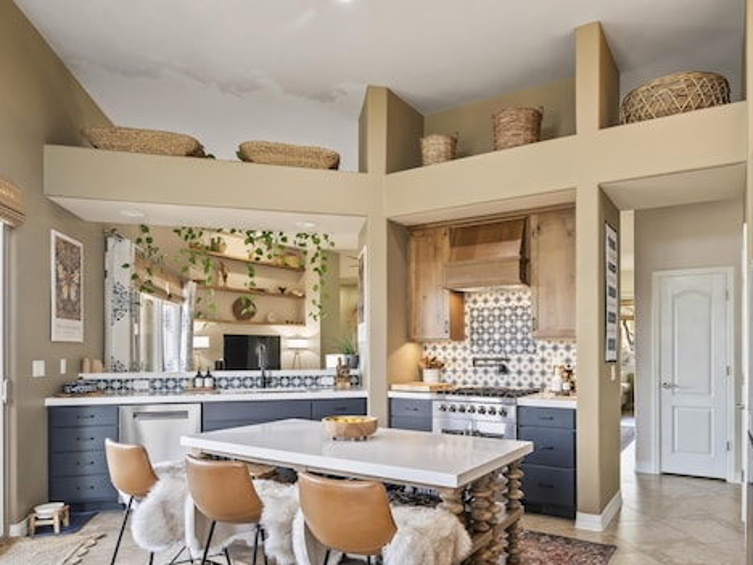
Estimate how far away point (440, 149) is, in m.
4.73
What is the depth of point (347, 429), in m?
2.91
